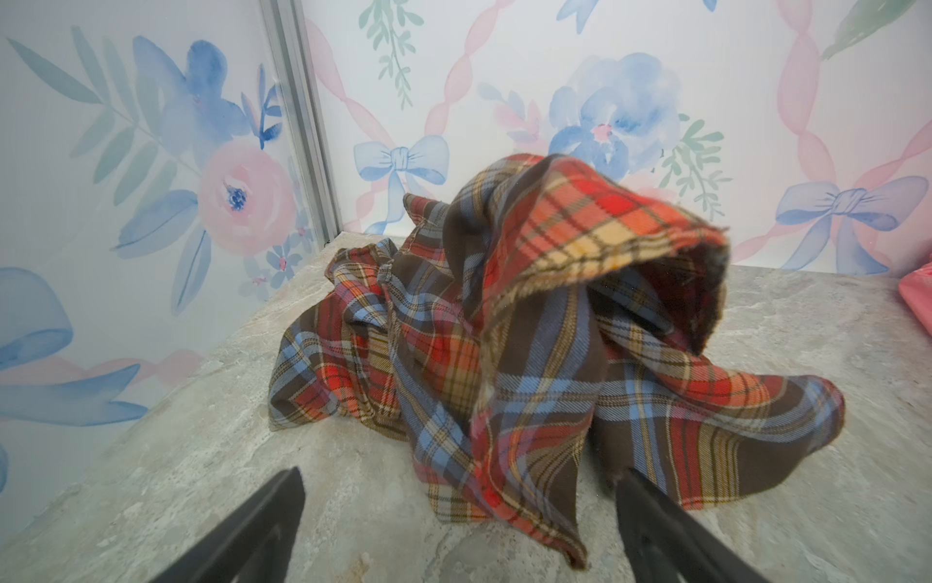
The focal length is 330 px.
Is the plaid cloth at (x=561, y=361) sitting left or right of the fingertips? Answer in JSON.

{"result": "right"}

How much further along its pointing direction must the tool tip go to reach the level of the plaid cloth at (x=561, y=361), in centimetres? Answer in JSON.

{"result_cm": 3.2}

